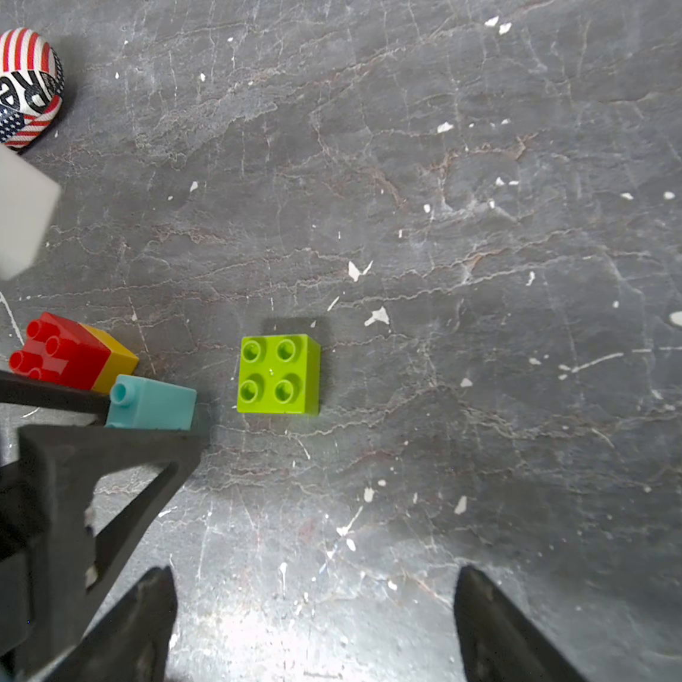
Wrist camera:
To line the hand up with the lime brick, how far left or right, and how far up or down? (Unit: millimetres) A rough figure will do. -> 18mm to the left / 7mm up
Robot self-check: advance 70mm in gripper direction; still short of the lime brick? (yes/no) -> yes
